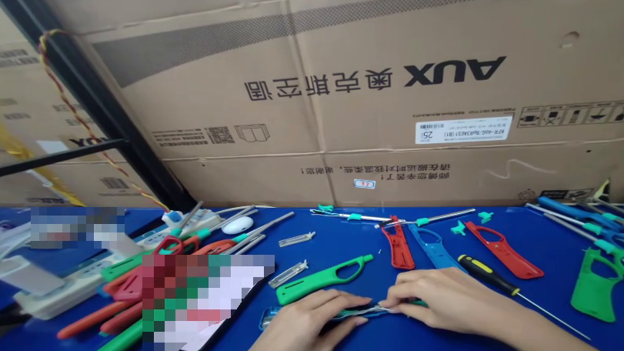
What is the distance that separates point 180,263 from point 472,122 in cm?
55.9

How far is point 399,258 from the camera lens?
34.0 centimetres

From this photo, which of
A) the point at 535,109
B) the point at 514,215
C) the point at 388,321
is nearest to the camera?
the point at 388,321

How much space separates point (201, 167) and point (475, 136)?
0.547 metres

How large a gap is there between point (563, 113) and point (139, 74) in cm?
68.2

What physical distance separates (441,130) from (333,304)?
0.364m

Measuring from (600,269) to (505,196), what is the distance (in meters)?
0.207

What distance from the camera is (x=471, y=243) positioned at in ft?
1.140

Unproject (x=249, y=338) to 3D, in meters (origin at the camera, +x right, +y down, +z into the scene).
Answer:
(-0.069, 0.249, 0.282)

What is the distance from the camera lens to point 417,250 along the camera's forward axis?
0.356 meters

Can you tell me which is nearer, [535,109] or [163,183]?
[535,109]

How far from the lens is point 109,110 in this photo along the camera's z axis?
21.55 inches

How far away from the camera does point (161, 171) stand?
23.88 inches

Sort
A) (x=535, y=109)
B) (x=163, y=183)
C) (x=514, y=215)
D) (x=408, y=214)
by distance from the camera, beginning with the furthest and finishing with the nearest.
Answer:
(x=408, y=214), (x=163, y=183), (x=514, y=215), (x=535, y=109)

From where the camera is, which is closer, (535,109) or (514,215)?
(535,109)

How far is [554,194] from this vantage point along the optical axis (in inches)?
15.62

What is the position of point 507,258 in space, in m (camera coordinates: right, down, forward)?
(0.287, 0.160, 0.301)

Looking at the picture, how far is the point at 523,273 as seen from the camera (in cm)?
27.2

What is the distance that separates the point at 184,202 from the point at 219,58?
0.424m

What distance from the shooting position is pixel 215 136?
524mm

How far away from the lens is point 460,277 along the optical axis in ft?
0.721

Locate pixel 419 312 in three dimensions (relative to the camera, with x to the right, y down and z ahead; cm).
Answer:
(11.2, 18.9, 22.4)
